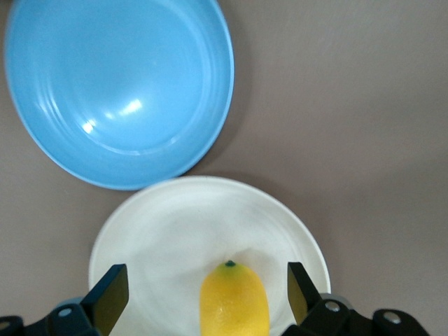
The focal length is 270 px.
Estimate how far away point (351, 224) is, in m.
0.25
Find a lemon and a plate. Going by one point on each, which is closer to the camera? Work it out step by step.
Lemon: pixel (234, 302), depth ~ 20.0 cm
Plate: pixel (168, 231), depth ~ 25.4 cm
Comparison: 20.0 < 25.4
Closer to the camera: lemon
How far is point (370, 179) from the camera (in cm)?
24.0
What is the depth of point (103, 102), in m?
0.24
